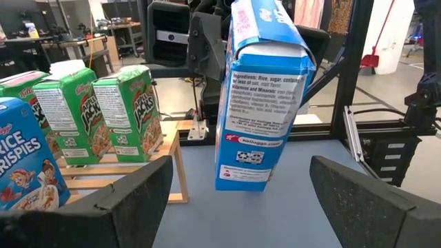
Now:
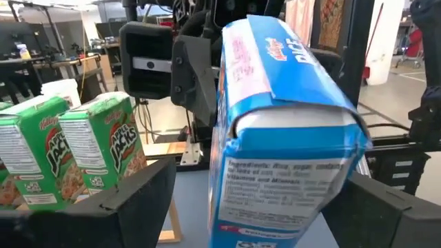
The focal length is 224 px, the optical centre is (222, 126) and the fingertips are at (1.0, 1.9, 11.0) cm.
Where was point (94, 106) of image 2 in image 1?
[121, 75]
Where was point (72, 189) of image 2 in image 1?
[100, 147]
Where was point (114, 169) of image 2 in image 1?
[137, 129]
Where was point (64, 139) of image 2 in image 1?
[94, 104]
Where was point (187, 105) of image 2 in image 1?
[200, 71]
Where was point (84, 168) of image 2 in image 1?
[112, 128]
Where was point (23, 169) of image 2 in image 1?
[63, 127]
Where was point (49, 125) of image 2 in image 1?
[83, 91]
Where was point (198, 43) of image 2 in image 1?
[211, 19]
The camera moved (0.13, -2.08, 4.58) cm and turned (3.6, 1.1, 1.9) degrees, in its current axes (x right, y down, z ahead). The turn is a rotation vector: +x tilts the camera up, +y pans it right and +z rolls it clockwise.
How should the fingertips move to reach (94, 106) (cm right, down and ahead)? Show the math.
Same point in image 1: (121, 75)
Lens distortion: small
Without the rotation = (121, 75) rotated by (-3.6, -1.1, -1.9) degrees = (116, 93)
Parallax in x = 116 − 94 = 22 px
Pixels from centre = 116 − 222 = -106 px
Depth = (focal length × move right − pixels from centre × move ahead) / parallax = (224 × 0.13 − (-106) × 4.58) / 22 = (29.12 − (-485.48)) / 22 = 514.6 / 22 = 23.4 cm
Right of the camera = (x − centre x) × depth / focal length = (94 − 222) × 23.4 / 224 = -13.4 cm
Down from the camera = (y − centre y) × depth / focal length = (106 − 126) × 23.4 / 224 = -2.1 cm
From the fingertips = (right, down, depth) − fingertips = (-13.4, -2.1, 23.4) − (1.0, 1.9, 11.0) = (-14.4, -4.0, 12.4) cm
Would closing now pinch that exact spot? no
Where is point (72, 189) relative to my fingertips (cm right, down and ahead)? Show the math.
Same point in image 1: (100, 147)
Lens distortion: small
Without the rotation = (100, 147) rotated by (-3.6, -1.1, -1.9) degrees = (94, 166)
Parallax in y = 166 − 189 = -23 px
Pixels from centre = 166 − 126 = 40 px
Depth = (focal length × move down − pixels from centre × move ahead) / parallax = (224 × (-2.08) − 40 × 4.58) / (-23) = (-465.92 − 183.2) / (-23) = -649.12 / (-23) = 28.2 cm
Right of the camera ≈ -19.1 cm
Down from the camera ≈ 8.0 cm
From the fingertips = (right, down, depth) − fingertips = (-19.1, 8.0, 28.2) − (1.0, 1.9, 11.0) = (-20.1, 6.1, 17.2) cm
Would closing now pinch that exact spot? no
